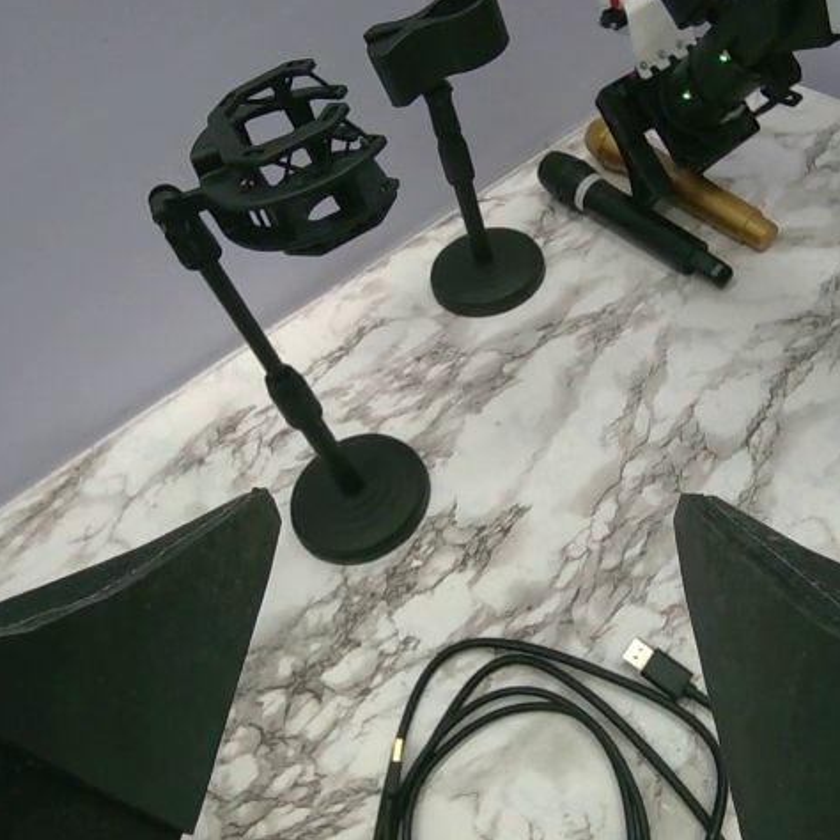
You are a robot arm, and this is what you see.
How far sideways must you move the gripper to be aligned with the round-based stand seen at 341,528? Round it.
Close to 12 centimeters left.

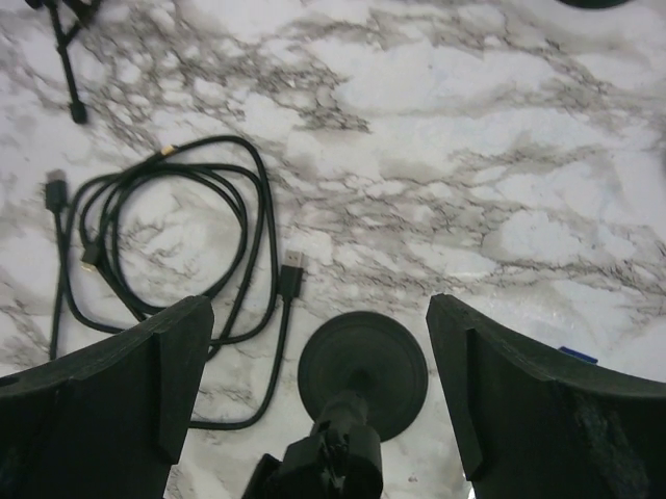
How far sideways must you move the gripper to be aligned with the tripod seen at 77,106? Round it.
Close to 25 centimeters left.

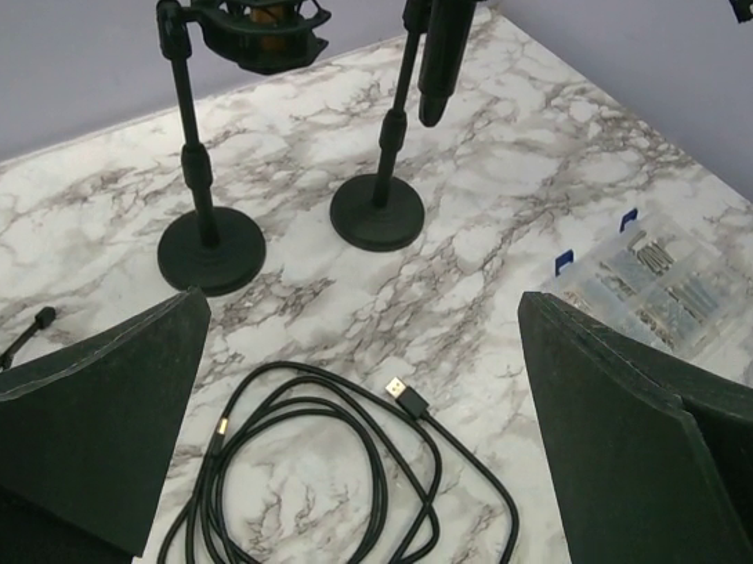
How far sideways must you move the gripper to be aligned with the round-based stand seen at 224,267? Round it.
Close to 16 centimeters left.

